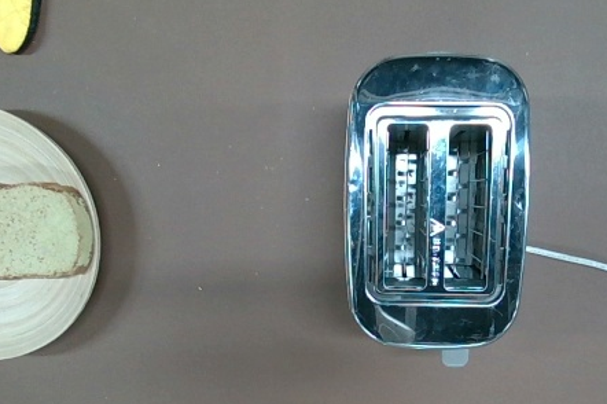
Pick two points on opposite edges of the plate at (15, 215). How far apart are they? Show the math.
True span ≈ 28.6 cm
Edge pixels: (15, 117), (15, 356)
Apparent span = 356 − 117 = 239 px
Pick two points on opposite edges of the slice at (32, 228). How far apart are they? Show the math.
True span ≈ 11.2 cm
Edge pixels: (31, 183), (34, 276)
Apparent span = √((34 − 31)² + (276 − 183)²) = 93 px
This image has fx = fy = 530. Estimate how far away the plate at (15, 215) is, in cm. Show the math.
Distance from the camera = focal length × true span / apparent span = 530 × 28.6 / 239 = 63.4 cm
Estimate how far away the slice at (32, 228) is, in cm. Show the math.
Distance from the camera = focal length × true span / apparent span = 530 × 11.2 / 93 = 63.8 cm
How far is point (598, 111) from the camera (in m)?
0.60
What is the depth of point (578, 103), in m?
0.60
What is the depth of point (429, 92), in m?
0.43
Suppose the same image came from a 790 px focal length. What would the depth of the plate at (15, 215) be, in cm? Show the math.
Distance from the camera = focal length × true span / apparent span = 790 × 28.6 / 239 = 94.5 cm
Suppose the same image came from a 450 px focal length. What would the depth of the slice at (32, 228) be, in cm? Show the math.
Distance from the camera = focal length × true span / apparent span = 450 × 11.2 / 93 = 54.2 cm
